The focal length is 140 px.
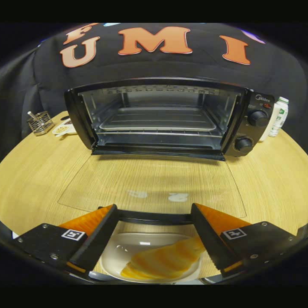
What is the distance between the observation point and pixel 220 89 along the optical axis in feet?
0.551

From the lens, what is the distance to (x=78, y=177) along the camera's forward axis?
250mm

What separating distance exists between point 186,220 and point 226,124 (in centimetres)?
17.8

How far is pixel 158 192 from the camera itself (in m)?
0.223

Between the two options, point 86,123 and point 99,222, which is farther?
point 86,123

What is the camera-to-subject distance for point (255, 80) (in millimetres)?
588

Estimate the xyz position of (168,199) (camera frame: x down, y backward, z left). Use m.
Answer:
(0.084, -0.211, -0.024)

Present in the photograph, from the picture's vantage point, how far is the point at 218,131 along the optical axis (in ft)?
0.775

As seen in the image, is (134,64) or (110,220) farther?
(134,64)

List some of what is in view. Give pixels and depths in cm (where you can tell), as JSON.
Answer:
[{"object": "small dish", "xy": [64, 127], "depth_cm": 44.3}, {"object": "wire holder", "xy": [40, 123]}, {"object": "black toaster oven", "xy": [160, 115], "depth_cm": 31.4}, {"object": "white plate", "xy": [117, 250], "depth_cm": 13.3}]

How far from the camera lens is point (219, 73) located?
0.630 meters

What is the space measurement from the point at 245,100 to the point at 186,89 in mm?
91

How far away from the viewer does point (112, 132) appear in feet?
0.899

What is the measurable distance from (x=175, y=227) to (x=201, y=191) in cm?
8.5

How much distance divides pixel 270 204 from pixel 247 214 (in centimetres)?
6.6

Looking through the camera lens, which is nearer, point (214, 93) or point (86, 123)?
point (214, 93)

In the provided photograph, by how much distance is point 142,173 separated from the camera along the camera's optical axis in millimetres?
259

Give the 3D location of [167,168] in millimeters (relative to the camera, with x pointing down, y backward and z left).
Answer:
(32, -269, -26)
